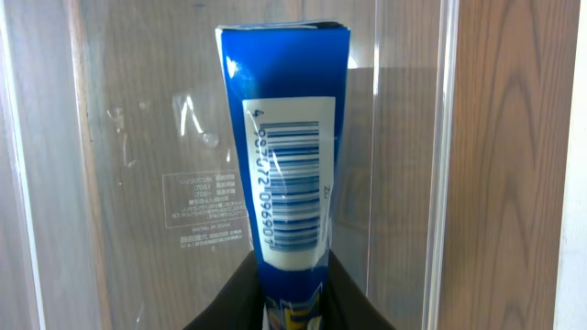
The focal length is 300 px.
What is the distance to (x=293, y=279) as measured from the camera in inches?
2.53

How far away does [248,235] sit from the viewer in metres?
0.18

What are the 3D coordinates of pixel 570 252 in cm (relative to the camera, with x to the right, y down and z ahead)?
(31.9, 10.1, 33.7)

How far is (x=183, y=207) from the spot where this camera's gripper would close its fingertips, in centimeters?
9.2

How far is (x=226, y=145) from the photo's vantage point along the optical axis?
0.17 meters

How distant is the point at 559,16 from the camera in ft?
0.96

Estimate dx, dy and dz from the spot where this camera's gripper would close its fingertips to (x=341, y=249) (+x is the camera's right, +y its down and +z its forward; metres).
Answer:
(0.037, 0.027, 0.120)

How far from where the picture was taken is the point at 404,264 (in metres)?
0.24

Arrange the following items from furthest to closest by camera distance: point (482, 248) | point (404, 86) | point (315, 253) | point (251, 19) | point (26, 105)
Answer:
1. point (482, 248)
2. point (404, 86)
3. point (251, 19)
4. point (26, 105)
5. point (315, 253)

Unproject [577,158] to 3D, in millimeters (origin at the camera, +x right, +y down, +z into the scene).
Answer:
(315, -6, 324)

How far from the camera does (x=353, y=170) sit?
0.21 meters

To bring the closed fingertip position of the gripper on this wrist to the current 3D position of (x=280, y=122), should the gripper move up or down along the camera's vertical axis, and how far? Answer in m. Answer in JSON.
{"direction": "up", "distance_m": 0.043}

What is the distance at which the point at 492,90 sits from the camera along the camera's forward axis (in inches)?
10.43

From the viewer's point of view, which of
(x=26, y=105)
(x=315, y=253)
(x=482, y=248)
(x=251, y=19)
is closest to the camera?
(x=315, y=253)

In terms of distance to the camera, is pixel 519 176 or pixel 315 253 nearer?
pixel 315 253

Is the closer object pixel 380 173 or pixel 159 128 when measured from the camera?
pixel 159 128

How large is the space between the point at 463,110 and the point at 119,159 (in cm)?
25.9

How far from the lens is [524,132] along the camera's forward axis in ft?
0.96

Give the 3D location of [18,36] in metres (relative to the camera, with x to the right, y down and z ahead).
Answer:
(-0.117, -0.055, 0.127)

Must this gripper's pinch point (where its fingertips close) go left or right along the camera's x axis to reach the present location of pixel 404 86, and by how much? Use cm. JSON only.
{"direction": "right", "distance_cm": 8.5}

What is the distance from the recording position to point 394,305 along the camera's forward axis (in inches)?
9.71

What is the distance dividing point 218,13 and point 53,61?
0.266ft

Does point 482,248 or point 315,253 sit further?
point 482,248

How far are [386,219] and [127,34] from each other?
206 mm

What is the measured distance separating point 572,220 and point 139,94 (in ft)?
1.46

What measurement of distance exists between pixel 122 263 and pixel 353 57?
185 mm
